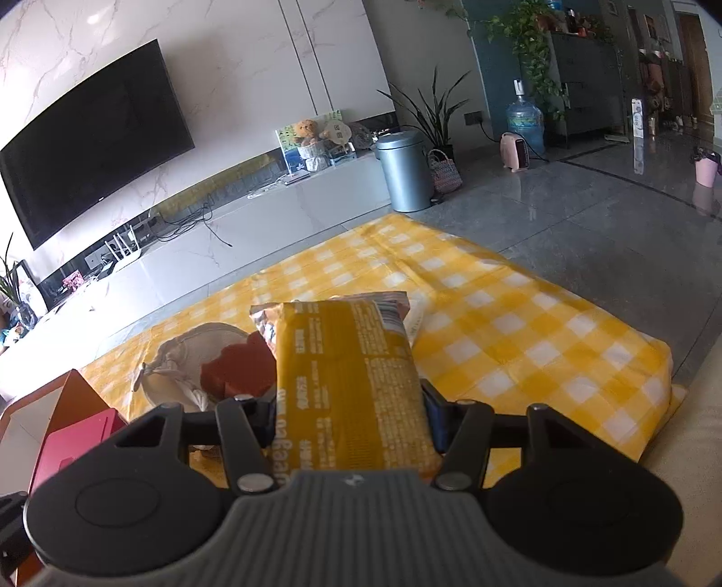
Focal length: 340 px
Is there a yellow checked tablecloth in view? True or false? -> true
